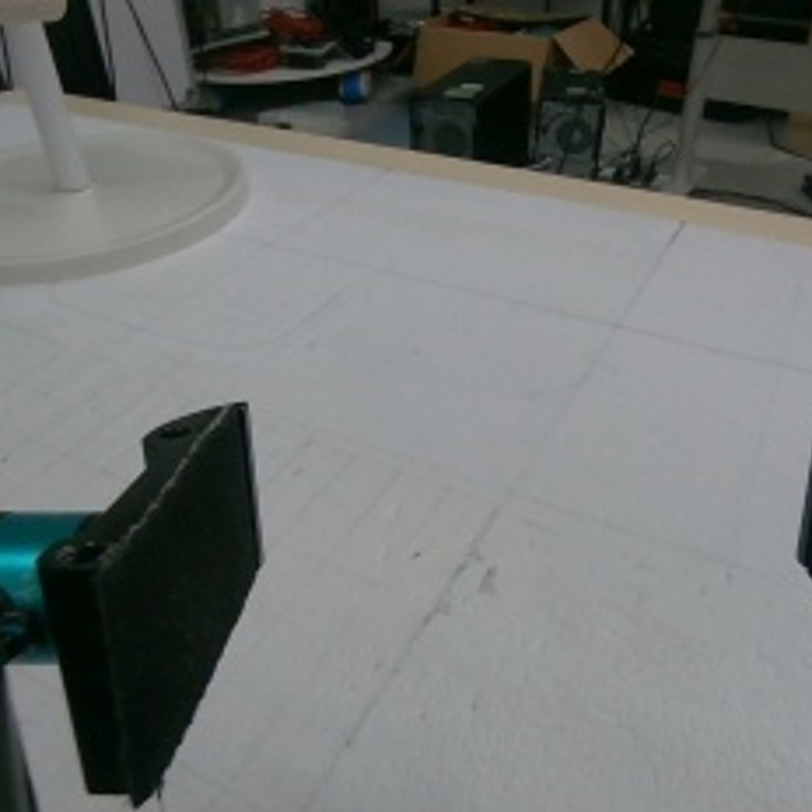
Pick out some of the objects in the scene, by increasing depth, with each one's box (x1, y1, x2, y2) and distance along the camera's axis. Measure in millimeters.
black computer tower: [410, 60, 532, 168]; 1671 mm
black computer tower: [536, 66, 606, 178]; 1728 mm
cardboard box: [413, 18, 634, 102]; 2529 mm

